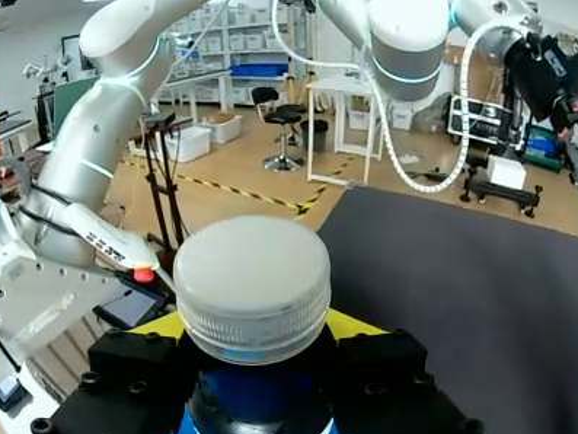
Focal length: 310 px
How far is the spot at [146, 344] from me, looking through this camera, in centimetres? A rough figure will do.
Relative to the camera, the spot at [146, 344] sits at a depth of 8 centimetres.
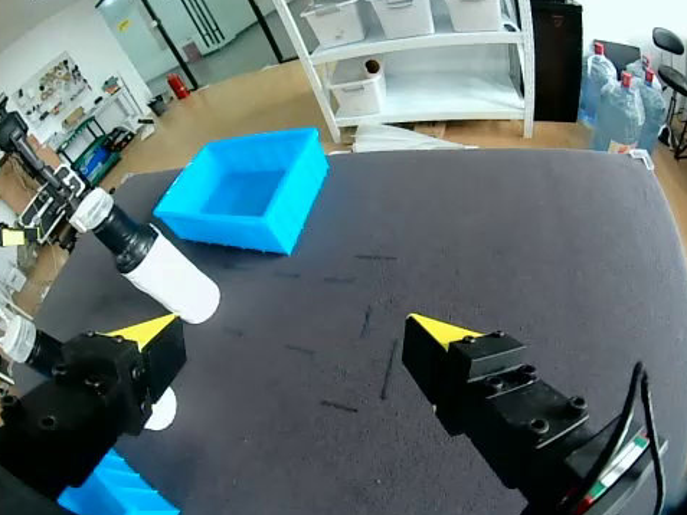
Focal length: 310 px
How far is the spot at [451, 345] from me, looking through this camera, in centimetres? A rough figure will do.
Relative to the camera, the spot at [451, 345] sits at a depth of 8 centimetres.
